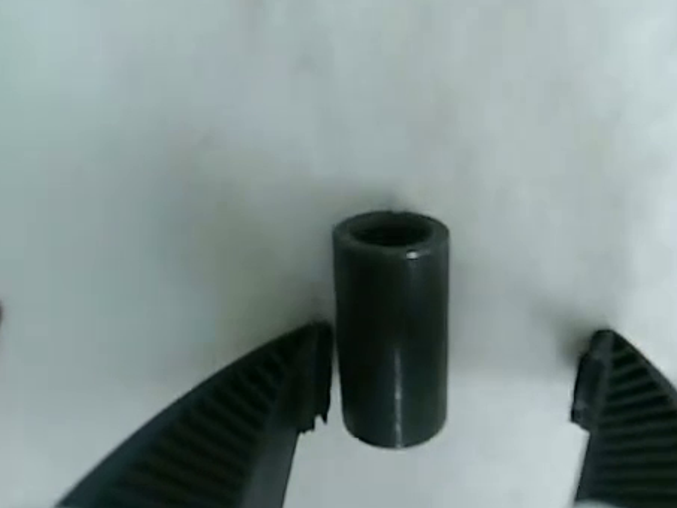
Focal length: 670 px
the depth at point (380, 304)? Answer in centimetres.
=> 11 centimetres
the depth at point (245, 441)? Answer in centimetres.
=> 10 centimetres
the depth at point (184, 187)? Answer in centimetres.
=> 11 centimetres
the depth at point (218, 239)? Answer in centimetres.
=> 12 centimetres
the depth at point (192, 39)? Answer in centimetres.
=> 10 centimetres
